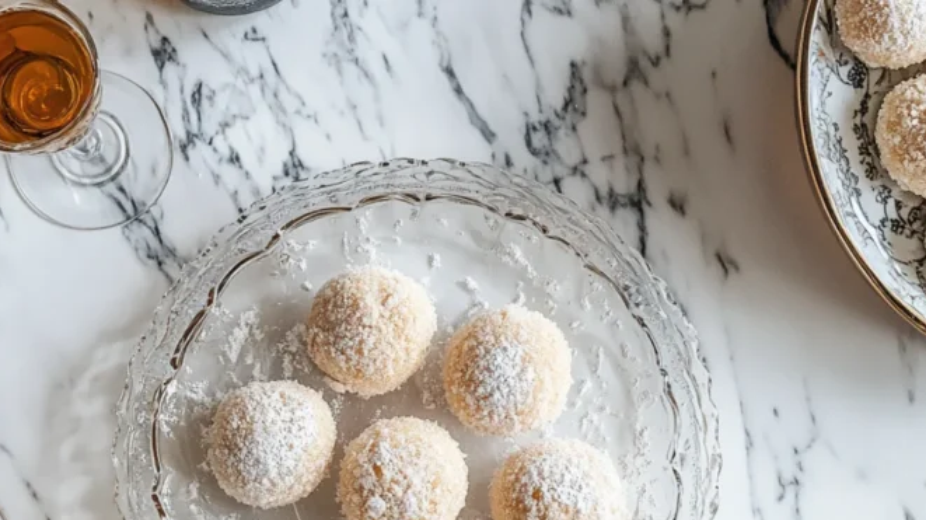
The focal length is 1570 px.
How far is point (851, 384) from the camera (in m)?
0.50
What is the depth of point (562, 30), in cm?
50.2
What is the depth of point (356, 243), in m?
0.48
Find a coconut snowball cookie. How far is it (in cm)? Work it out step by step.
Pixel: (559, 502)
Edges: (491, 491), (625, 515)
Apparent span = √((625 - 491)² + (515 - 491)²) = 136 px
True span ≈ 4.0 cm
Depth = focal length · true span / apparent span = 1570 · 4.0 / 136 = 46.2 cm
